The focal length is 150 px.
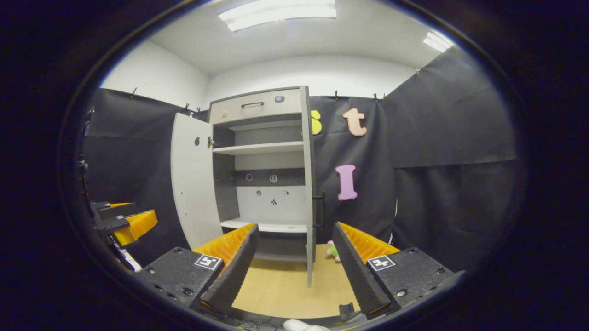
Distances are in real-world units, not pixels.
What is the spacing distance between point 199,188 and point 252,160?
46.1 cm

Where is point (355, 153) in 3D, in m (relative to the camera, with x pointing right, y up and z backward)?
(0.482, 0.141, -1.123)

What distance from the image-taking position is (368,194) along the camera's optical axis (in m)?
1.106

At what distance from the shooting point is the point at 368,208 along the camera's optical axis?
43.46 inches

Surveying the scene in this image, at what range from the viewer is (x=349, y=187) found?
1.109 meters

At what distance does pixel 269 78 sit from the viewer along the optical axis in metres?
1.509

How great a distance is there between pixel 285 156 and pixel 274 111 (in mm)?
374

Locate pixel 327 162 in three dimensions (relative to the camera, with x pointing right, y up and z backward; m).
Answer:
(0.247, 0.063, -1.140)

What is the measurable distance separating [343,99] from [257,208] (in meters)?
1.283

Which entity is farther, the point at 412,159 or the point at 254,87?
the point at 254,87

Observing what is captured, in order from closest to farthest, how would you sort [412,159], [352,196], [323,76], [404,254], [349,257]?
1. [404,254]
2. [349,257]
3. [412,159]
4. [352,196]
5. [323,76]

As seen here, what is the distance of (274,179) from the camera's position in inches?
38.63

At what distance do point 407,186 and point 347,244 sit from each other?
45.50 inches

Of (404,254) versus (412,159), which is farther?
(412,159)

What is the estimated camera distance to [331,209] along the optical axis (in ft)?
3.707

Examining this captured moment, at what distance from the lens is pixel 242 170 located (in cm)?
98.8

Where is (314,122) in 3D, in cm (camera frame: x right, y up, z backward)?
(15.7, 43.3, -115.9)

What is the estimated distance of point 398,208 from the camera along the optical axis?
1007 mm

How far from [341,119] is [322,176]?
571mm

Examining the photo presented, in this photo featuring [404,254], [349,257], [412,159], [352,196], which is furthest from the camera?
[352,196]

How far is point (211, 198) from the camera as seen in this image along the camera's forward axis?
646 millimetres

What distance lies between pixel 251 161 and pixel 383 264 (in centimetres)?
97.8

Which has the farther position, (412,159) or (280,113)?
(412,159)
